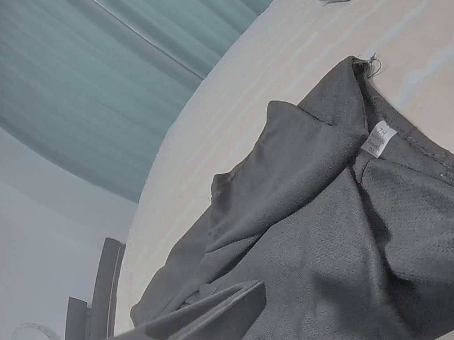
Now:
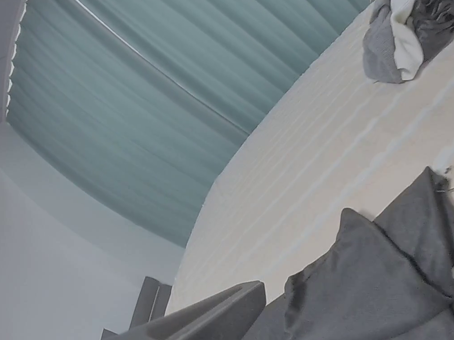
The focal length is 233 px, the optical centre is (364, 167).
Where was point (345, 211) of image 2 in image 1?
[271, 103]
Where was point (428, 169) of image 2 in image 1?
[351, 57]
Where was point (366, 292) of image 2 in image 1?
[277, 176]
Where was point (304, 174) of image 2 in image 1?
[246, 94]
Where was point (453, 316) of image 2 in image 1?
[354, 183]
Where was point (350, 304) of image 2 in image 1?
[263, 191]
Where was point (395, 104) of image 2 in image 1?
[338, 17]
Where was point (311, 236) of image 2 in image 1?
[243, 145]
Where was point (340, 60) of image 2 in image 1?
out of view
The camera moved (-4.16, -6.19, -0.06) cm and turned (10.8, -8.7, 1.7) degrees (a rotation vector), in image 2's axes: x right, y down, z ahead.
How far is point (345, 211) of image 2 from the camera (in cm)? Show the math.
In image 1: (271, 103)
Lens distortion: too large to triangulate
Estimated depth ≈ 24.9 cm
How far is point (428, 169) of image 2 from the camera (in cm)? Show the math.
In image 1: (351, 57)
Lens distortion: too large to triangulate
Estimated depth ≈ 20.9 cm
